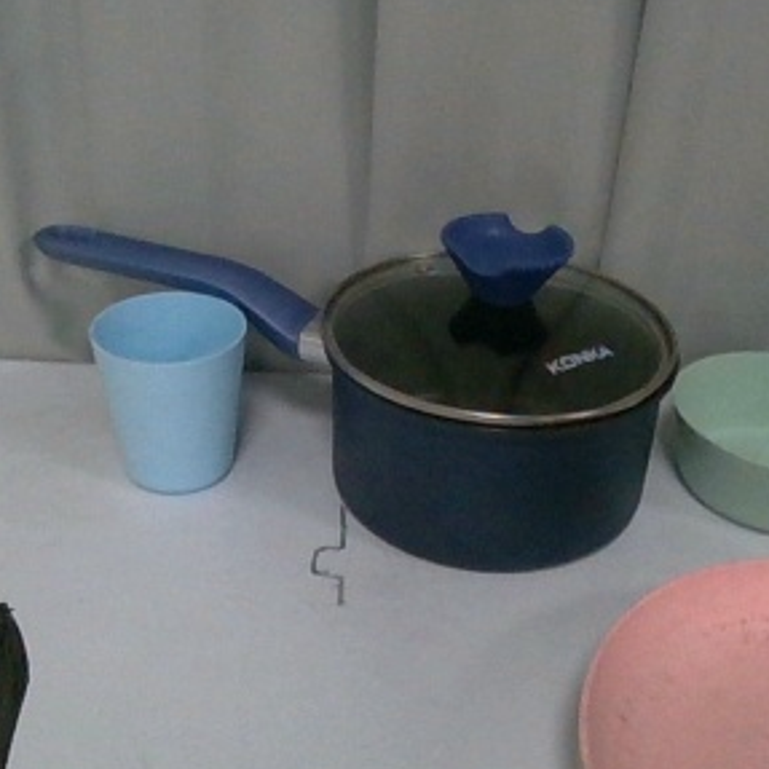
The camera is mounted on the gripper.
Before I do anything, I need to know how wide the blue cup is.

6.5 cm

Work out how far the blue cup is from the camera's viewpoint.

52.5 cm

